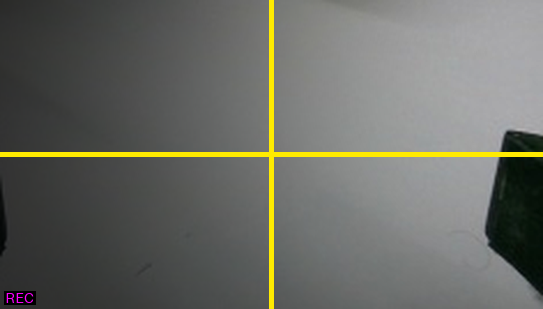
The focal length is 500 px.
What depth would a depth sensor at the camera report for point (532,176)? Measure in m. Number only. 0.089
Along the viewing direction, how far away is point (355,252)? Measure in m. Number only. 0.175
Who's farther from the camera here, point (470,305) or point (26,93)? point (26,93)
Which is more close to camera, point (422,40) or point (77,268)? point (77,268)
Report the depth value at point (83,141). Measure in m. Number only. 0.207
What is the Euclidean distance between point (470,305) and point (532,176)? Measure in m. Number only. 0.087
